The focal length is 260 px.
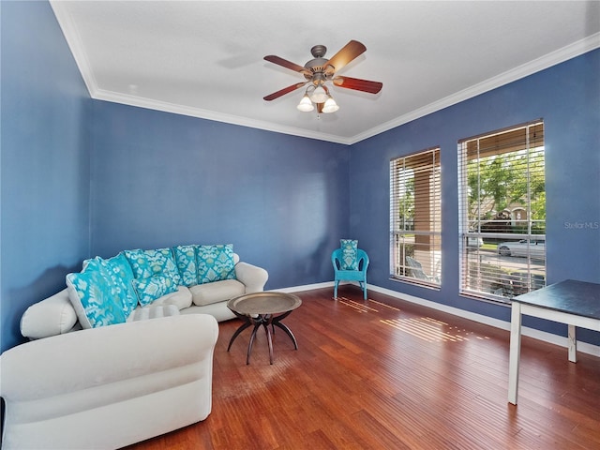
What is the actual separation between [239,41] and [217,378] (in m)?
2.87

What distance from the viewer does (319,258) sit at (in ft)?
16.1

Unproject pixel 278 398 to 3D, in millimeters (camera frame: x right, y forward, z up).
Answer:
(-148, 1838, -1217)

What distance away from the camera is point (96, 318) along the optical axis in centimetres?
163

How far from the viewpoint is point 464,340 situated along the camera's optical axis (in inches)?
106

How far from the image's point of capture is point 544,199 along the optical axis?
268 cm

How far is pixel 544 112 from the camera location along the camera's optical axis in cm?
268

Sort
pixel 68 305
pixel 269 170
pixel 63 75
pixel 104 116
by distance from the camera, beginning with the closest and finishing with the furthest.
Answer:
pixel 68 305 < pixel 63 75 < pixel 104 116 < pixel 269 170

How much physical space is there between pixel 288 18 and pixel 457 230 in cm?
306

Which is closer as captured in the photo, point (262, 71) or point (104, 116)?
point (262, 71)

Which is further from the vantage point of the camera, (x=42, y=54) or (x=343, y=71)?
(x=343, y=71)

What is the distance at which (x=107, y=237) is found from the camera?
130 inches

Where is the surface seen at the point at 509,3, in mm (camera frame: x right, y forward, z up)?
(1564, 1961, 1655)

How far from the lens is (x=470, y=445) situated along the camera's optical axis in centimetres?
144

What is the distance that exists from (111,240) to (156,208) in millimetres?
654

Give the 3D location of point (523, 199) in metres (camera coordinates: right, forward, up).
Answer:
(2.43, 2.86, 0.28)

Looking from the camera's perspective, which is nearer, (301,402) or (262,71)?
(301,402)

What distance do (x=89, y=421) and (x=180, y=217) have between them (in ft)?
8.95

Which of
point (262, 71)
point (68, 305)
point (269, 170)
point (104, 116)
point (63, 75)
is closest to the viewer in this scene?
point (68, 305)

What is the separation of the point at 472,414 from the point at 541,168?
2.50m

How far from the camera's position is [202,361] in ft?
5.16

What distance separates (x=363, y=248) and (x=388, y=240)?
61 cm

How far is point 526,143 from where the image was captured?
2.85 meters
